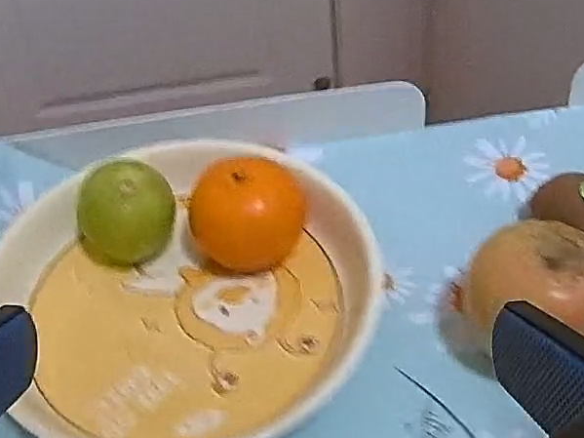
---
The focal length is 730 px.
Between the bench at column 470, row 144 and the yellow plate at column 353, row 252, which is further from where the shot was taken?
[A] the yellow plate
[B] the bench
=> [B] the bench
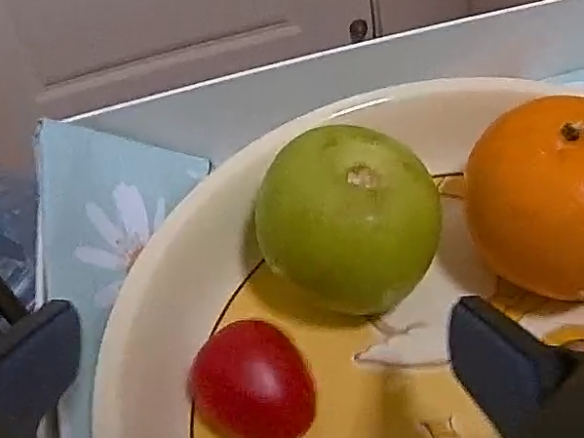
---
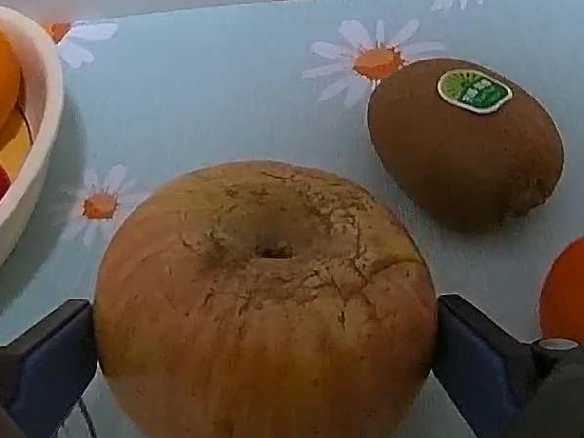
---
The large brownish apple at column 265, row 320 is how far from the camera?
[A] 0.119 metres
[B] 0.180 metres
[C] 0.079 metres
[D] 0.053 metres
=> [A] 0.119 metres
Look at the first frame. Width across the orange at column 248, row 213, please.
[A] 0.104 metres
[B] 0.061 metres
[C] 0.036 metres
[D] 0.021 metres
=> [B] 0.061 metres
